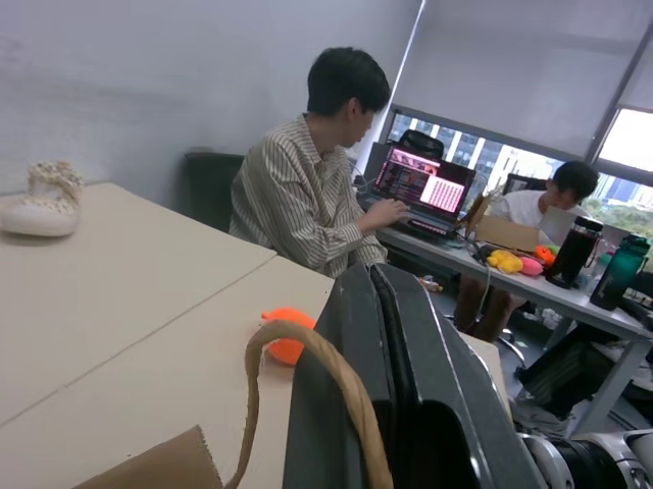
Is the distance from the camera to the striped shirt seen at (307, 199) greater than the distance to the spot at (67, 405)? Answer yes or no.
yes
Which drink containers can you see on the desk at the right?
A black bottle and a green bottle.
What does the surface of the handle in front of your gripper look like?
It is a tan, twisted cord with a rope-like texture.
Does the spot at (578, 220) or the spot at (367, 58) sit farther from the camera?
the spot at (578, 220)
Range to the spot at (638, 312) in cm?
123.5 cm
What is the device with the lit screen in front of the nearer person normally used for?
It is a laptop, normally used for computing tasks such as typing, programming and browsing.
